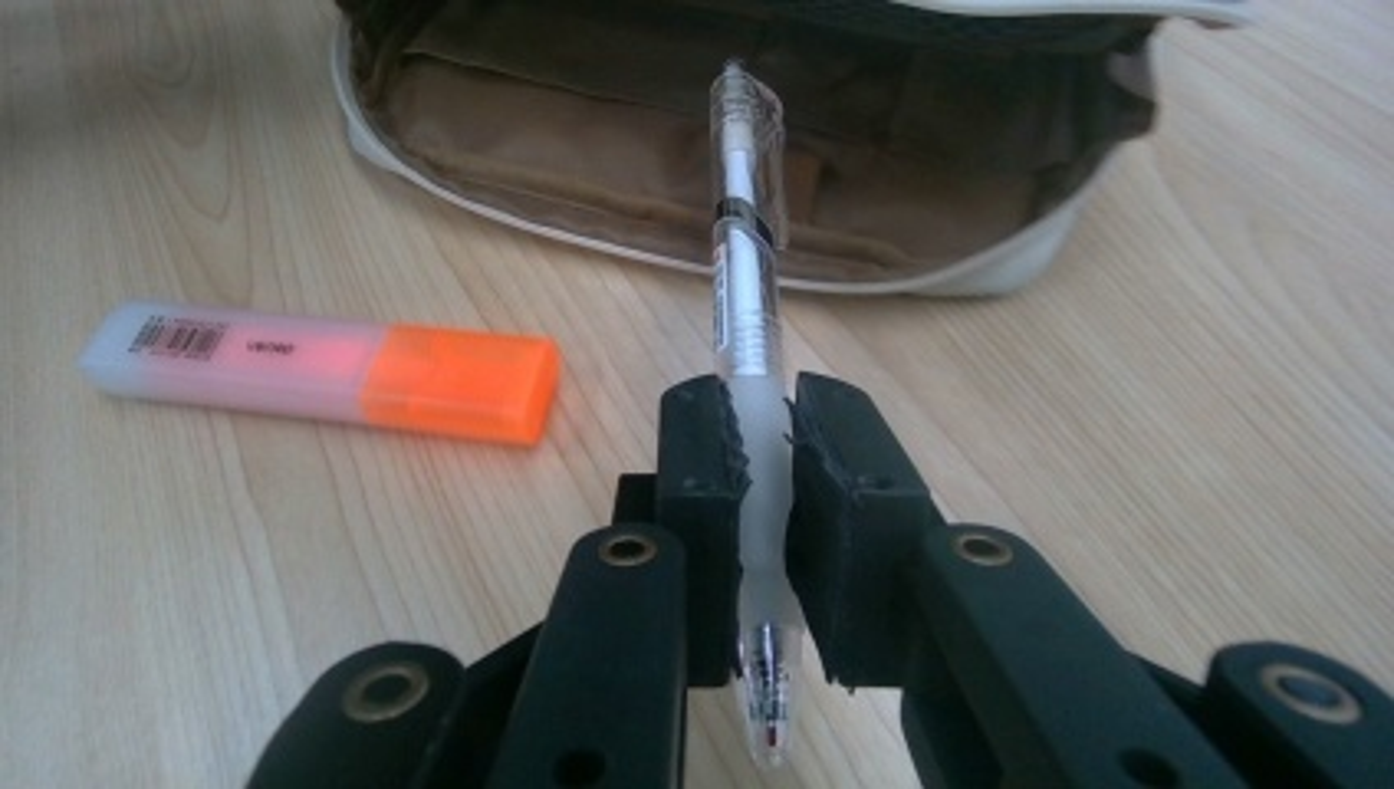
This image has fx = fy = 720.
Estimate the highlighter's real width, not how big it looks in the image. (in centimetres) About 2.3 cm.
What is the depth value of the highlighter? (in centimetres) About 16.2 cm.
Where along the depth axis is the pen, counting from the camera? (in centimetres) About 10.9 cm.
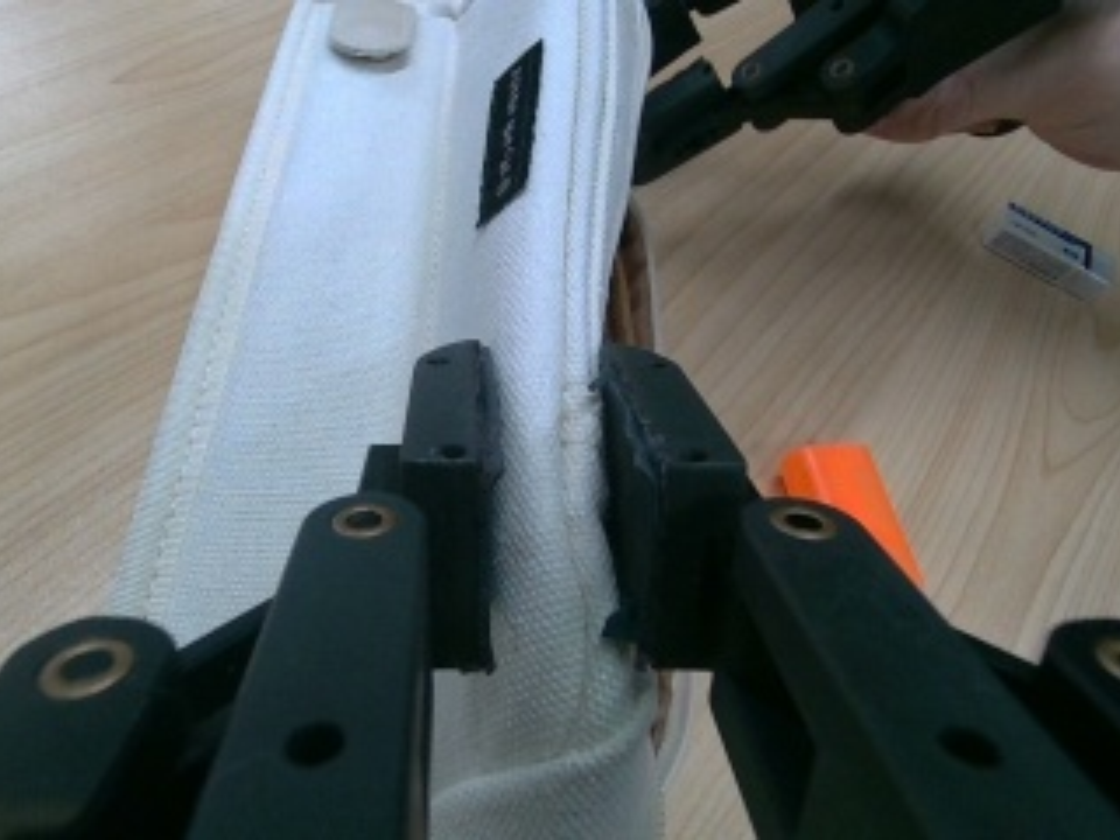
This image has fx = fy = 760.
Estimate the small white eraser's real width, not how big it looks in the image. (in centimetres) About 2.1 cm.
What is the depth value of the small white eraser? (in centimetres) About 27.2 cm.
